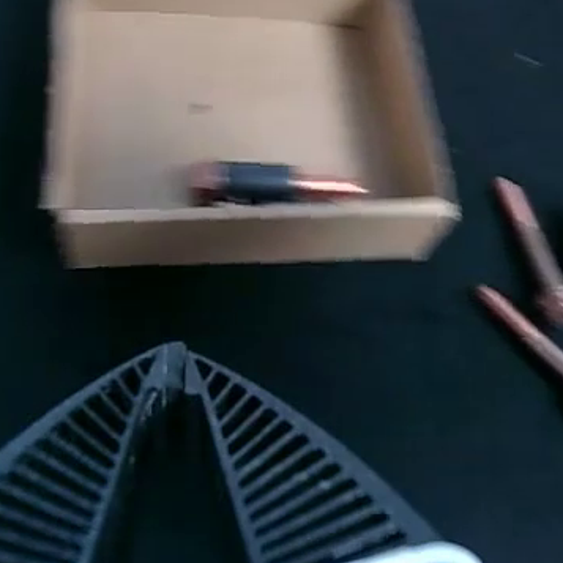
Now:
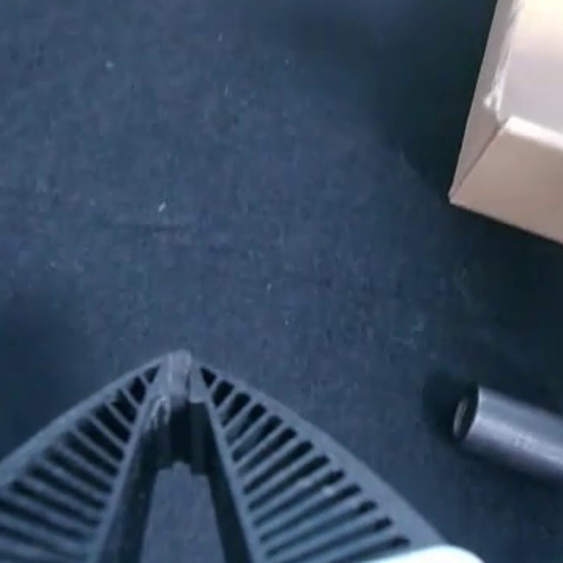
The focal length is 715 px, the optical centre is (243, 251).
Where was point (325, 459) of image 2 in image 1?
on the gripper
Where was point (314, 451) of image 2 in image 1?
on the gripper
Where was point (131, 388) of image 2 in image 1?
on the gripper
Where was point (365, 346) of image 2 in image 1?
hidden
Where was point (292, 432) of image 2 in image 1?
on the gripper
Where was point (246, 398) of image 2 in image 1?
on the gripper
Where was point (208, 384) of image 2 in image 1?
on the gripper
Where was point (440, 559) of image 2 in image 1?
on the gripper
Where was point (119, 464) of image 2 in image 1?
on the gripper
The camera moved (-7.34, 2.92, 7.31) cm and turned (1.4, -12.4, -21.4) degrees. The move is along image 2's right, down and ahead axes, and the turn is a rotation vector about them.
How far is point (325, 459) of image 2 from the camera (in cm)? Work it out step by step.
Match in image 1: it moves with the camera, so can't triangulate
Estimated depth ≈ 9.4 cm
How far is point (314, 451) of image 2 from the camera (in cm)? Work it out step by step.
Match in image 1: it moves with the camera, so can't triangulate
Estimated depth ≈ 9.5 cm
